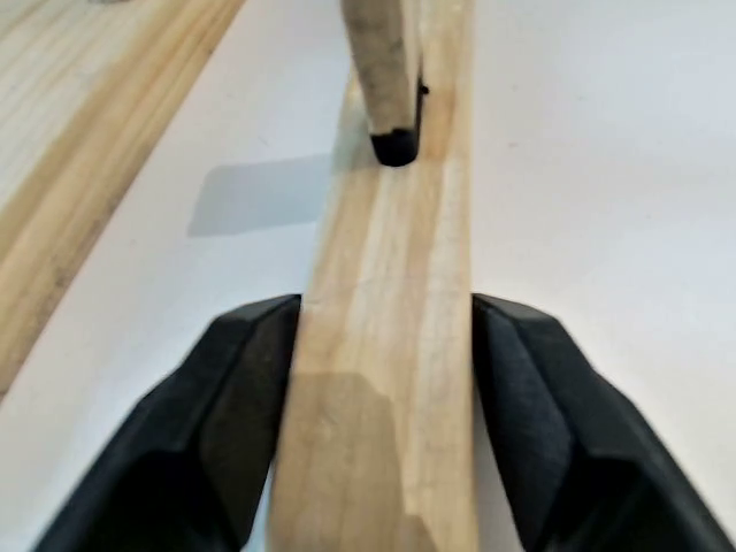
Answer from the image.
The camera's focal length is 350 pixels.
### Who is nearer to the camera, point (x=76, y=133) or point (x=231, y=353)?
Point (x=231, y=353).

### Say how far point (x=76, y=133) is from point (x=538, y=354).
About 15.0 cm.

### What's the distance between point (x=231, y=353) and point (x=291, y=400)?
About 2.0 cm.

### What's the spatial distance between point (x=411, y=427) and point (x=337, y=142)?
About 8.5 cm.

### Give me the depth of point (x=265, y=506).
About 8.3 cm.

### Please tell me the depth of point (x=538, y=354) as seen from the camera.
About 6.4 cm.

